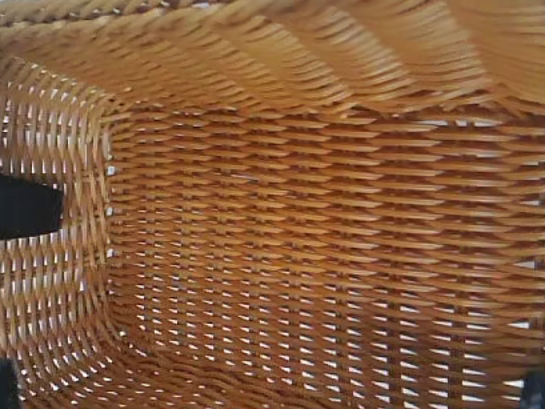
Input: Depth estimate for the spot at pixel (268, 259), please.
A) 31.8 centimeters B) 11.1 centimeters C) 18.8 centimeters D) 53.9 centimeters
Output: A
Input: Depth estimate for the spot at pixel (483, 177), please.
A) 26.6 centimeters B) 48.6 centimeters
Output: A
Input: Depth estimate for the spot at pixel (339, 167), please.
A) 29.7 centimeters B) 65.2 centimeters
Output: A
Input: Depth estimate for the spot at pixel (143, 336), please.
A) 18.0 centimeters B) 36.0 centimeters
Output: B
